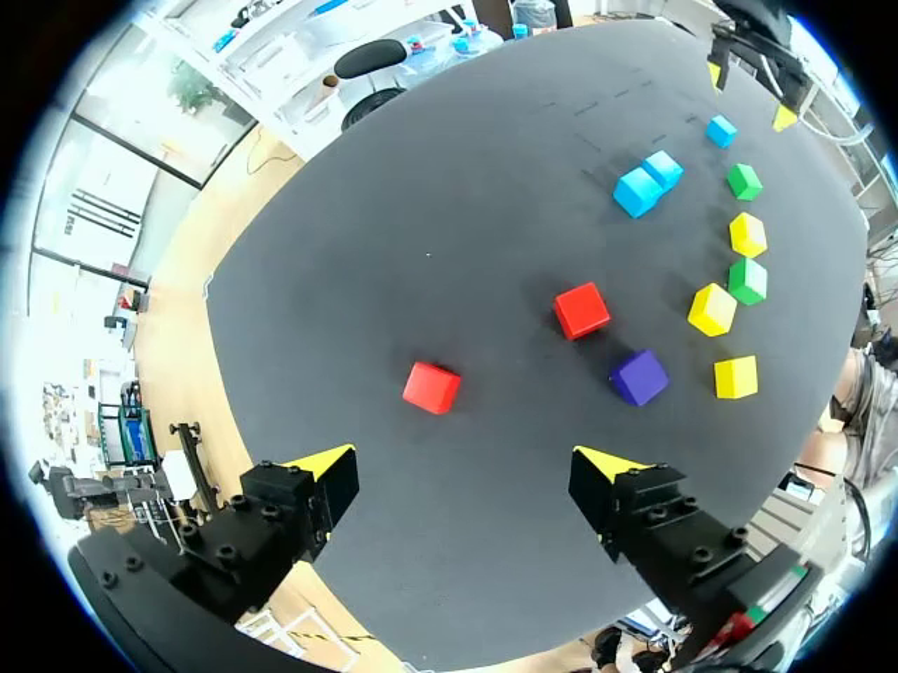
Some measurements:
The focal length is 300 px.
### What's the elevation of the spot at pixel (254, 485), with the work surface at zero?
18.1 cm

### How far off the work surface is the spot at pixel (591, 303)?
2.9 cm

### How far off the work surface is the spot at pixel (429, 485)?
0.0 cm

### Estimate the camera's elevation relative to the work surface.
23.0 cm

